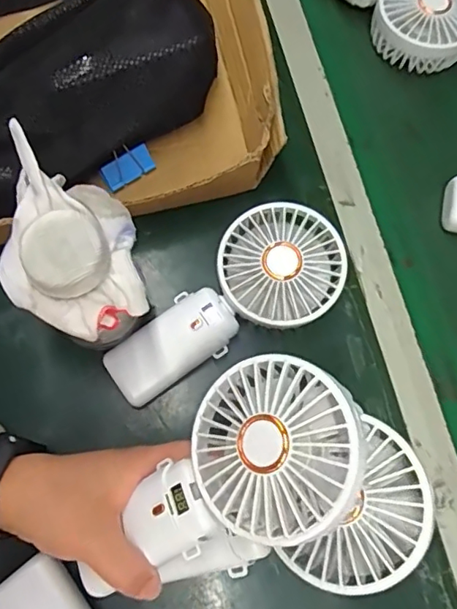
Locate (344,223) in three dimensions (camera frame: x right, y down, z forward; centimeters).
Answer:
(9.0, -6.7, 43.5)

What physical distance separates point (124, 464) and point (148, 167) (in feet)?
0.753

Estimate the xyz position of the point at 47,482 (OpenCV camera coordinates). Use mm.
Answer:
(-104, 100, 302)

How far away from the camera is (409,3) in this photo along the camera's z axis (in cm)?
45.7

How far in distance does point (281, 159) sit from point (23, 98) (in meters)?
0.204

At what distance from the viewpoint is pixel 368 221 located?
442mm

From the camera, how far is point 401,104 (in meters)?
0.481

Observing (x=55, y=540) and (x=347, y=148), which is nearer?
(x=55, y=540)

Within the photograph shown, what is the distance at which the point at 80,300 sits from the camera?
0.276m

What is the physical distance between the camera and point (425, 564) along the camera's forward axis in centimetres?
38.1

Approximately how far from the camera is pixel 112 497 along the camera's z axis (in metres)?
0.300

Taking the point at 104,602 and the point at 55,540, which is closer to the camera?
the point at 55,540

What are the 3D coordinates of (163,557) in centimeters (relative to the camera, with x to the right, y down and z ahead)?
(-3.7, 13.5, 29.5)

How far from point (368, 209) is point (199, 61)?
179 millimetres

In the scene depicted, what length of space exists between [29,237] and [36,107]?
0.162 m

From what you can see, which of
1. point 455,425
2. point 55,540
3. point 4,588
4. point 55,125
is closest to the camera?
point 55,540

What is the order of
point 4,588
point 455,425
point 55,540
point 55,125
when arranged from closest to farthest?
point 55,540, point 4,588, point 55,125, point 455,425

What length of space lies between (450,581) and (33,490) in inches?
10.90

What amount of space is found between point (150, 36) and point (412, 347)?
31.1cm

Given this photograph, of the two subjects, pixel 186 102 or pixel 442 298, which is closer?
pixel 186 102

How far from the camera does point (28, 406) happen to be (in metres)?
0.391

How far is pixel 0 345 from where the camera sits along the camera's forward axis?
394 millimetres

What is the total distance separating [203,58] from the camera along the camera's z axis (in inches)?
15.69
